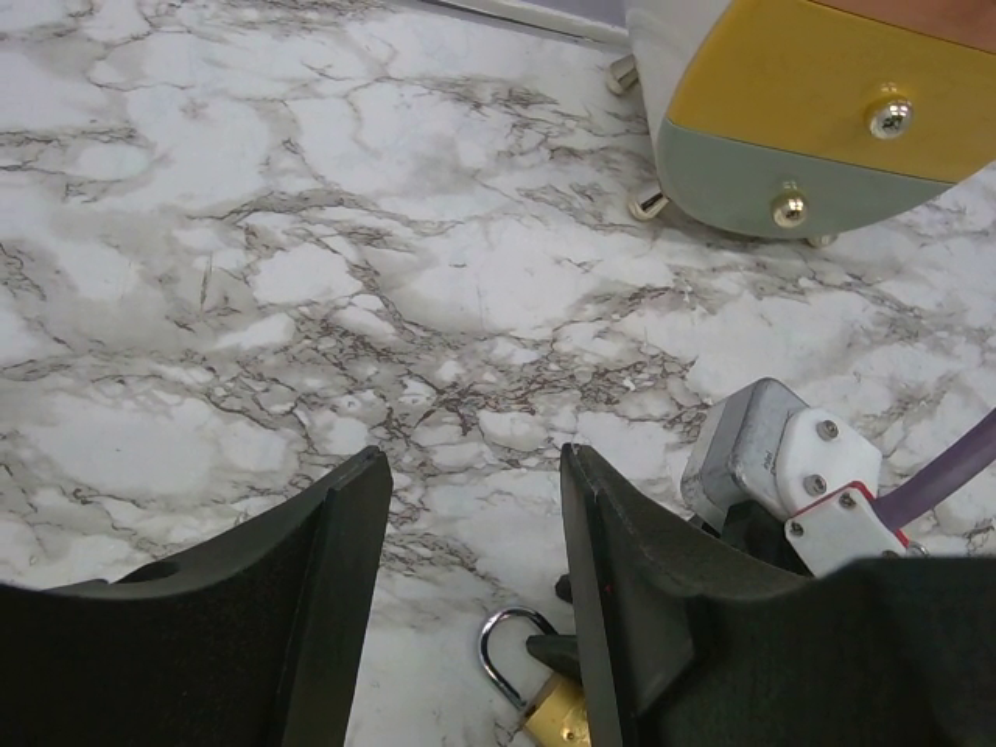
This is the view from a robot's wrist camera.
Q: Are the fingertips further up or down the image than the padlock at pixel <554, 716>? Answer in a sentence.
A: The fingertips are further up in the image.
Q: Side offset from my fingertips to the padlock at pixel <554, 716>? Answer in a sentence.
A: The left/right displacement of the padlock at pixel <554, 716> relative to the tool tip is 3.0 centimeters right.
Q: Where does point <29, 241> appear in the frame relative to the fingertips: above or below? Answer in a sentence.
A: Point <29, 241> appears above the fingertips in the frame.
